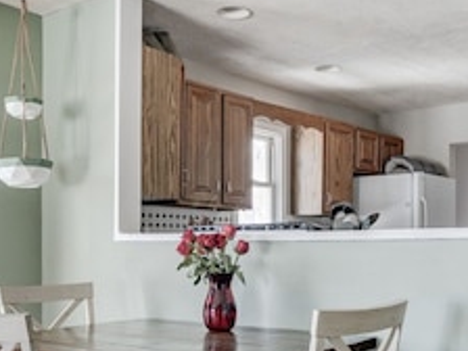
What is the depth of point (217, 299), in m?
2.668
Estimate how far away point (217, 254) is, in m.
2.693
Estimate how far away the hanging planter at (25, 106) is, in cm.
344.3
